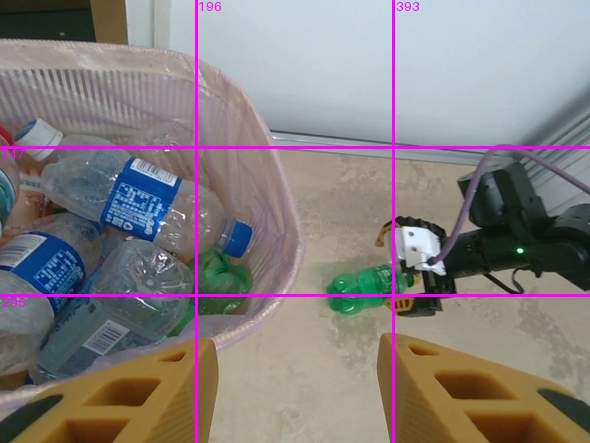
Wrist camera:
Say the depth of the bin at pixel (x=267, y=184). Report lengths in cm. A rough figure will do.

about 29cm

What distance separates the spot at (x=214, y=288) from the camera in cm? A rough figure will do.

about 30cm

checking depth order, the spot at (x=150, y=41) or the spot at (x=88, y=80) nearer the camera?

the spot at (x=88, y=80)

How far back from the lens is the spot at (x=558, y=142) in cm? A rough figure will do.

about 89cm

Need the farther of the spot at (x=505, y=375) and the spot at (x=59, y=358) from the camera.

the spot at (x=59, y=358)

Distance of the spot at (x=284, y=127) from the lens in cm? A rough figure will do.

about 79cm

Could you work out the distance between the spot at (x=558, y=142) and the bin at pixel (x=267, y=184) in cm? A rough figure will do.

about 92cm

